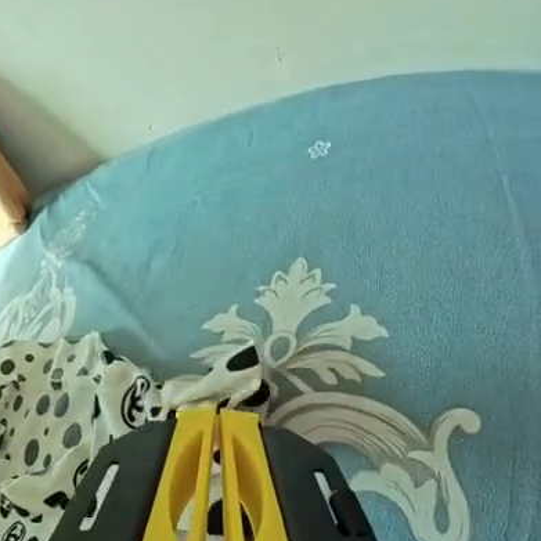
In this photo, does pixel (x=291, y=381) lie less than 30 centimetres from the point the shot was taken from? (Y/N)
Y

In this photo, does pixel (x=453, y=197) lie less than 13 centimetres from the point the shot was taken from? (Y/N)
N

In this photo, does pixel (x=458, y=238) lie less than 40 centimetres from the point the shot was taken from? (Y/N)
Y

